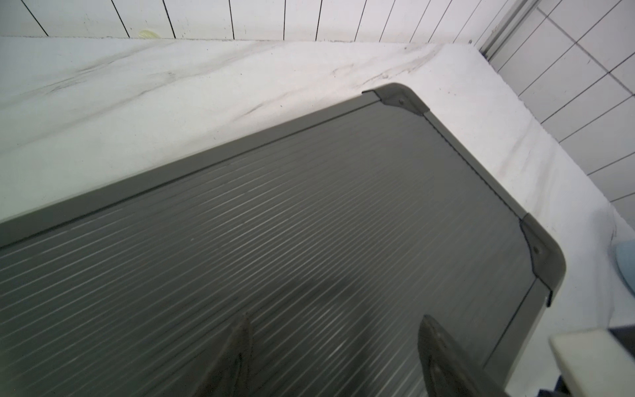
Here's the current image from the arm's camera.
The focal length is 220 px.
Operator: What depth does the camera see pixel 580,69 at, in centimeters? Format: JSON
Robot: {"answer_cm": 43.3}
Operator: Checking: how far is pixel 460,206 from pixel 579,98, in centimeters? Format: JSON
Robot: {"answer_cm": 51.4}
Operator: How far away does pixel 446,337 sit from the point where this was shot, in centimeters? Format: JSON
Robot: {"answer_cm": 7.8}
Operator: Along the viewing direction, how far away is pixel 579,98, in centimeters? Format: JSON
Robot: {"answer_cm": 44.1}
